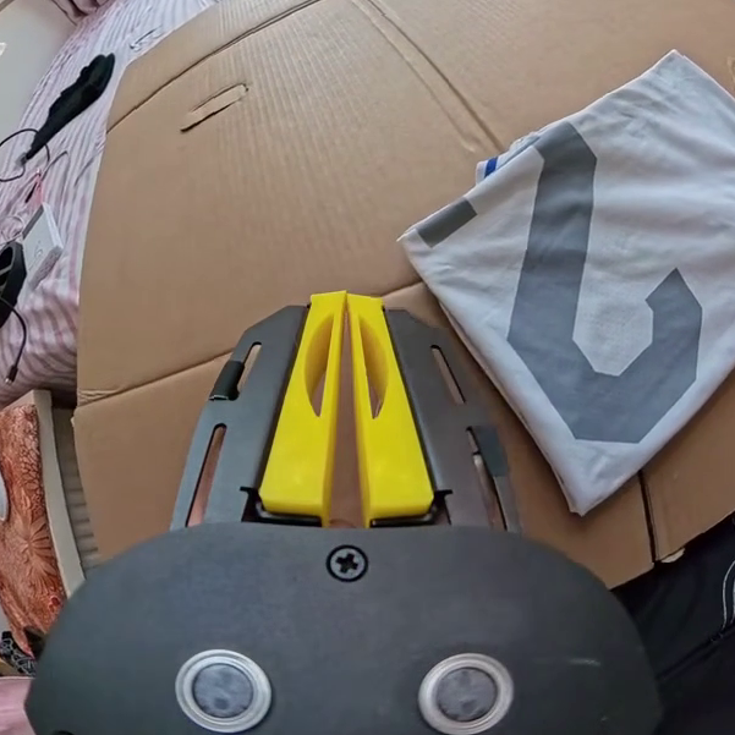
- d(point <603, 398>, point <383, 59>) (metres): 0.380
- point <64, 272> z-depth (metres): 0.377
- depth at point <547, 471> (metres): 0.211
